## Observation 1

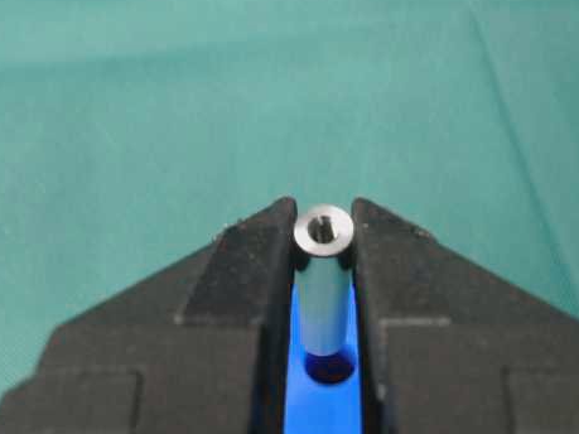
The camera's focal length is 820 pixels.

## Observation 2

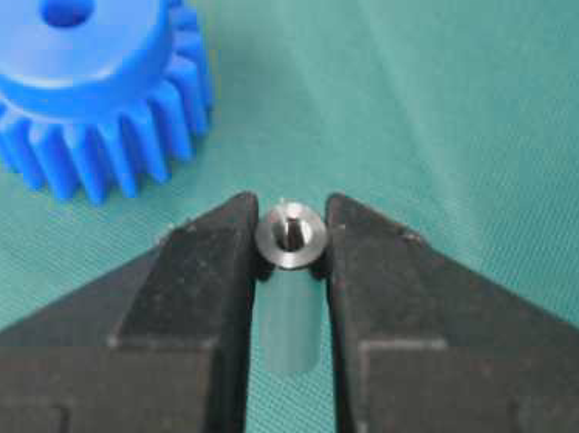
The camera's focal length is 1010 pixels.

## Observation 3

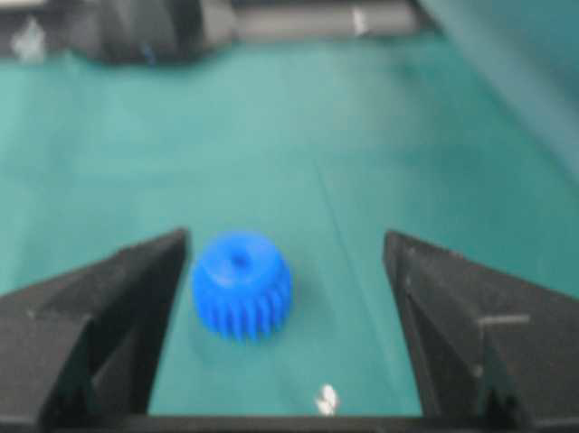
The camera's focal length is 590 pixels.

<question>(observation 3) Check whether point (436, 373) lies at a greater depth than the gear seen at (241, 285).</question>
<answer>nope</answer>
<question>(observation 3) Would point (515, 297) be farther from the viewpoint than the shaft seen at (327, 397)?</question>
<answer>nope</answer>
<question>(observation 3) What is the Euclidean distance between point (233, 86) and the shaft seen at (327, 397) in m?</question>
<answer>0.405 metres</answer>
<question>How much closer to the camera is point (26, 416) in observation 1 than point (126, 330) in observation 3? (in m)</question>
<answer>0.031 metres</answer>
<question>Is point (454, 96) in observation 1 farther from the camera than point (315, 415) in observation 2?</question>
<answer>yep</answer>
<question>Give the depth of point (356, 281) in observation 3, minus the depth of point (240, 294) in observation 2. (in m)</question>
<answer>0.290 metres</answer>
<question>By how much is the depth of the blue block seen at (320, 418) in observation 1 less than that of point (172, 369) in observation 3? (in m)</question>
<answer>0.156 metres</answer>
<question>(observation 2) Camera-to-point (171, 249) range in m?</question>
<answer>0.123 metres</answer>
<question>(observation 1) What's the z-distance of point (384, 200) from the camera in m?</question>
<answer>0.285 metres</answer>
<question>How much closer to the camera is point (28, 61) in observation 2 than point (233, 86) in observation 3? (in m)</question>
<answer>0.378 metres</answer>
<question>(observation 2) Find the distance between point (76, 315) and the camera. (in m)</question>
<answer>0.102 metres</answer>
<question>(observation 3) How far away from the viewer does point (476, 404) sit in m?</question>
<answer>0.115 metres</answer>
